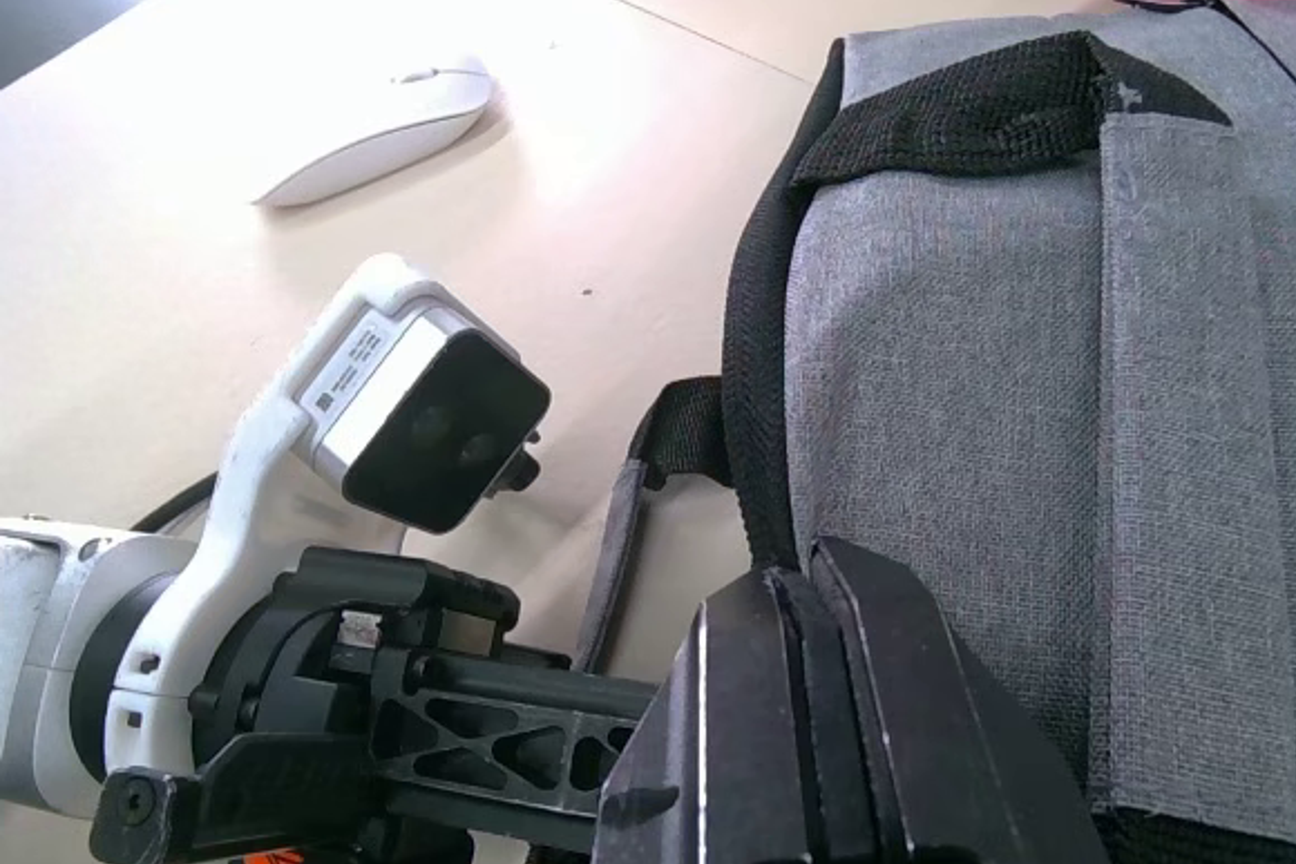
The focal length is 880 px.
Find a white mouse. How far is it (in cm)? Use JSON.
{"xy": [430, 106], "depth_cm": 35.1}
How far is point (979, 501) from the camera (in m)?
0.10
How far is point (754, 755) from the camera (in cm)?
6.3
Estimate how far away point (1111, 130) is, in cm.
12.2
